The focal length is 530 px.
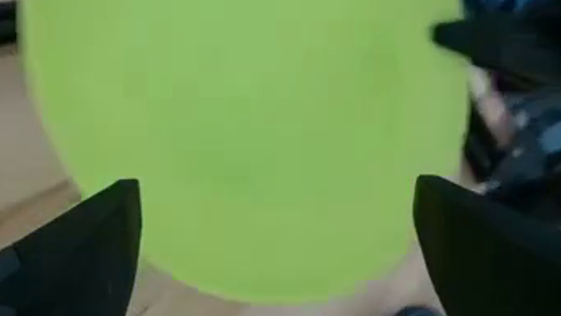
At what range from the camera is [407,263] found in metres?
0.521

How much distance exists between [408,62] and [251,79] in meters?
0.105

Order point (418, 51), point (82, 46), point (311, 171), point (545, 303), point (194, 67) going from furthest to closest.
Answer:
point (418, 51), point (311, 171), point (194, 67), point (82, 46), point (545, 303)

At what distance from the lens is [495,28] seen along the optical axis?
30.8cm

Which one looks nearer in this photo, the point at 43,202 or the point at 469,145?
the point at 43,202

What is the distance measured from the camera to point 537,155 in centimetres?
72.1

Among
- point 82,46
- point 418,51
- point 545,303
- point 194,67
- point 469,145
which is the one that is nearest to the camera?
point 545,303

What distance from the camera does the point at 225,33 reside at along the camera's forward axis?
0.248 meters

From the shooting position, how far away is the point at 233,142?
25.9 cm

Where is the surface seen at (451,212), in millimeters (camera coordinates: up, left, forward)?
(-9, -29, 95)

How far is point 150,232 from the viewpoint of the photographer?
21.1 centimetres

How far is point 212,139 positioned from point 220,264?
6.0cm

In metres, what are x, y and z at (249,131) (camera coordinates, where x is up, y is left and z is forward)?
(0.014, 0.016, 0.263)

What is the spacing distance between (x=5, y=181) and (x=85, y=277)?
25.3 centimetres

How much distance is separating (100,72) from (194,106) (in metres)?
0.051

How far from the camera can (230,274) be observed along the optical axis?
0.748 feet

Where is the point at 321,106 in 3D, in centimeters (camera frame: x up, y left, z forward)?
(2.8, -2.1, 28.5)

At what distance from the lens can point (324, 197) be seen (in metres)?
0.279

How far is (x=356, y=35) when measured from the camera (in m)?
0.295

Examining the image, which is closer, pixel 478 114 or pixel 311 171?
pixel 311 171

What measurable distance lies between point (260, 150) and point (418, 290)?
0.313m

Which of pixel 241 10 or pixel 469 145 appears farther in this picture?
pixel 469 145

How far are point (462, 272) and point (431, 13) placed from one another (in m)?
0.250
